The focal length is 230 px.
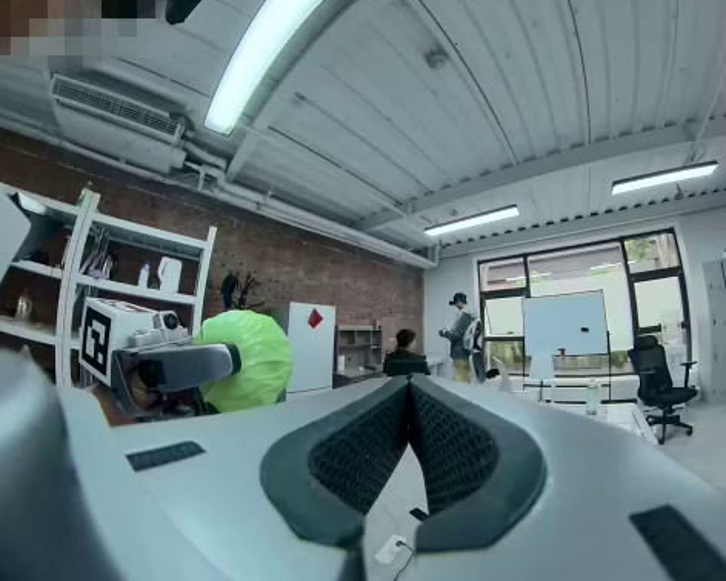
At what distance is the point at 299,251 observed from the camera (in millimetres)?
3049

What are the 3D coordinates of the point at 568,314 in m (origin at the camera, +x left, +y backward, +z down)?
(-2.871, -2.532, 0.420)

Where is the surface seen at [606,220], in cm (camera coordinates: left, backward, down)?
(-368.9, -227.0, -100.1)

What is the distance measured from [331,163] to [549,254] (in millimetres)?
3889

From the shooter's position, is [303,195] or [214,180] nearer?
[214,180]

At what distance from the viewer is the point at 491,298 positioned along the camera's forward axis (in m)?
4.058

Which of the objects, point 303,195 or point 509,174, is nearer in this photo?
point 509,174

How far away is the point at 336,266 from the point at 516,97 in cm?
294.2

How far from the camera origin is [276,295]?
280.5 centimetres

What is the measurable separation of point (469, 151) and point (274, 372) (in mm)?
2354

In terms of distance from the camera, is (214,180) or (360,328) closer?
(214,180)

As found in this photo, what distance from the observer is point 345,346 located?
3331 mm

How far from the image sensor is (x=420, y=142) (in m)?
1.794

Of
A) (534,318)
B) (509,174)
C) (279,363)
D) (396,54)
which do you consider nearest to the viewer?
(279,363)

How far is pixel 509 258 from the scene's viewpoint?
3.822 m

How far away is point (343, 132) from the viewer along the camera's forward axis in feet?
5.892

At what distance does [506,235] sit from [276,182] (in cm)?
375.0

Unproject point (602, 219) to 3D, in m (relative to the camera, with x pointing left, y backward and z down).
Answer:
(-3.643, -2.323, -1.035)

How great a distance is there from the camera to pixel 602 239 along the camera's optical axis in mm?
2485

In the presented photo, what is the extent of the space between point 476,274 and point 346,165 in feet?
10.458

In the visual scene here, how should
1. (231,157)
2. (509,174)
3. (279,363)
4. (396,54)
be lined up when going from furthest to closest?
(231,157)
(509,174)
(396,54)
(279,363)

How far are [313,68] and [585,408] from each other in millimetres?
2705

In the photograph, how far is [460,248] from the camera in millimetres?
4228
